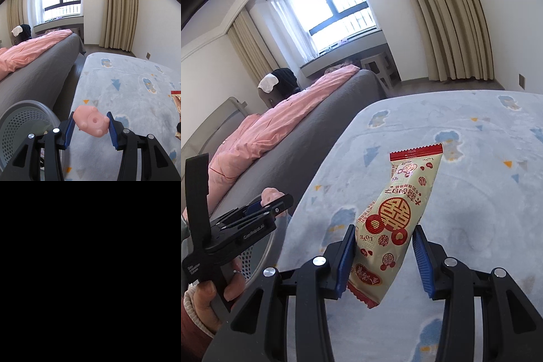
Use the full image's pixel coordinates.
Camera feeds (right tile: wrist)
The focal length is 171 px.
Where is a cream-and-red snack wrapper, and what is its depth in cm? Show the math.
Position in the image: (399, 210)
Endpoints: (365, 210), (414, 229)
Size in pixels = √((414 − 365)² + (229 − 210)²) = 53 px
True size ≈ 3.4 cm
Depth = focal length × true size / size in pixels = 171 × 3.4 / 53 = 11.0 cm
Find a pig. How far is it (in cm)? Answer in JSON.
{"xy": [270, 194], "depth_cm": 19.7}
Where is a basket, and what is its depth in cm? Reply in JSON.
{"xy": [245, 256], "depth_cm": 34.1}
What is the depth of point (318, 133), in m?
0.615
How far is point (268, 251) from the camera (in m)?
0.232
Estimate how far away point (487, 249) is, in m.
0.156
